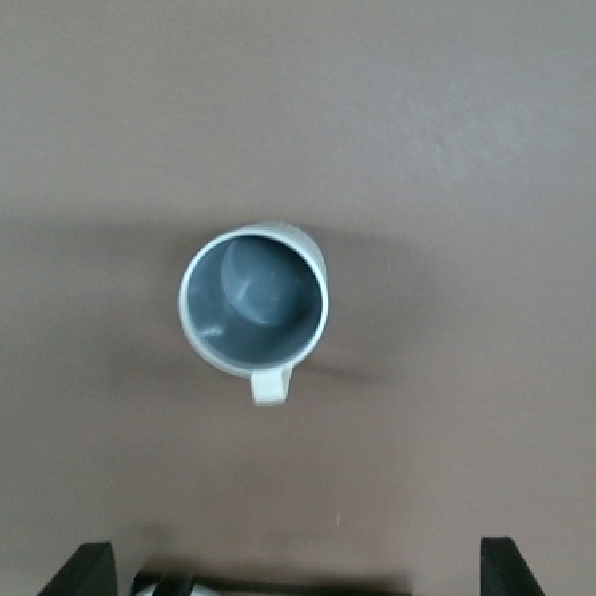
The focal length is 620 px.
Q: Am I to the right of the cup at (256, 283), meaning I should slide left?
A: Yes
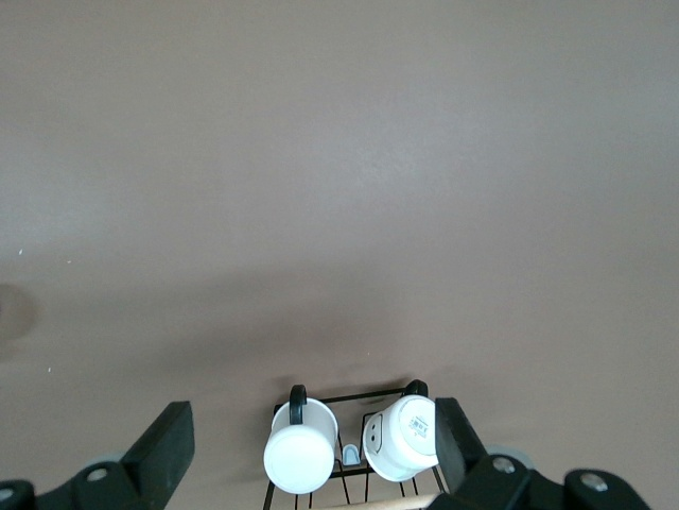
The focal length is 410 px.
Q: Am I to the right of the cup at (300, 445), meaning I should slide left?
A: Yes
